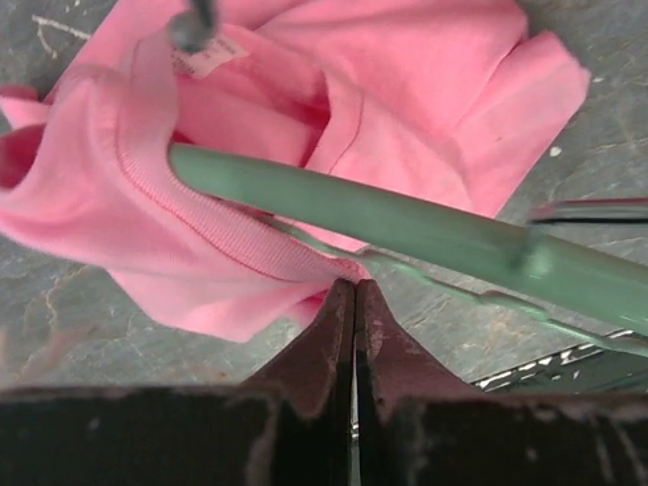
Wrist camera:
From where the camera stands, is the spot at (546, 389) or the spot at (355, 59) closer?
The spot at (355, 59), I think.
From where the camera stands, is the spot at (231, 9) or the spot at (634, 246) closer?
The spot at (231, 9), I think.
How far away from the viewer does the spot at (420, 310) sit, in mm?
I'd say 373 mm.
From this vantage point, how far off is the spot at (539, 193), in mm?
Roughly 352 mm from the viewpoint.
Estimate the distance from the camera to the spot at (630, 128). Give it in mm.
The spot at (630, 128) sits about 341 mm away.
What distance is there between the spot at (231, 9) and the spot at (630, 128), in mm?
About 276 mm.
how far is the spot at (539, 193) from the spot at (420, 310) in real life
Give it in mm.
About 118 mm.
